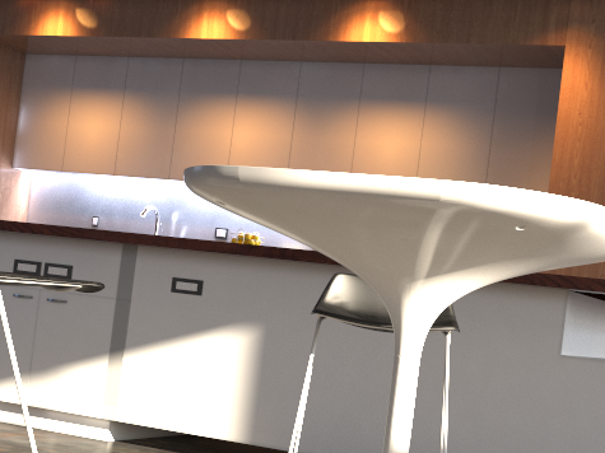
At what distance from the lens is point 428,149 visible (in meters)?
7.51

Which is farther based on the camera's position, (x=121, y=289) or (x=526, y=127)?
(x=526, y=127)

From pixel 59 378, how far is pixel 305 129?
3.17 meters

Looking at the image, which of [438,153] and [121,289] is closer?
[121,289]

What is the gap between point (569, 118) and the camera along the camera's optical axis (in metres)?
6.52

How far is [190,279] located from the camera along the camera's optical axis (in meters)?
5.08

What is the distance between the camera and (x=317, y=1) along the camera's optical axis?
7392 millimetres

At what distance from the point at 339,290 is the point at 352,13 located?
14.7 ft

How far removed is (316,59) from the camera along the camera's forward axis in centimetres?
788

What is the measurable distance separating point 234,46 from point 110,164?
148 cm

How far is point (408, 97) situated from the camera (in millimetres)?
7617

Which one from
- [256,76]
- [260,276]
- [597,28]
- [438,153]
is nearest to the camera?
[260,276]

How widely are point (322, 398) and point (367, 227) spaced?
2855mm

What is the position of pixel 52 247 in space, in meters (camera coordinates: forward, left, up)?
(5.44, 1.17, -0.10)

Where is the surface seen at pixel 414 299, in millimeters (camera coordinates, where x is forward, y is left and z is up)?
(2143, -214, -140)

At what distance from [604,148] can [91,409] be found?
10.5 feet

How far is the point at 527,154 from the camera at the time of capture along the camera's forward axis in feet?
23.6

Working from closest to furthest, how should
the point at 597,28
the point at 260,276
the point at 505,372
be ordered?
the point at 505,372 → the point at 260,276 → the point at 597,28

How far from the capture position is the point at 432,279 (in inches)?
82.3

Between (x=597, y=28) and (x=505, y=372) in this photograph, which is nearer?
(x=505, y=372)

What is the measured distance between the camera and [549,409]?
4268 millimetres

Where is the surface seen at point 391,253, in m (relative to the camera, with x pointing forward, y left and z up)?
(2.03, -0.16, -0.05)

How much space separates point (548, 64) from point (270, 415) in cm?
338
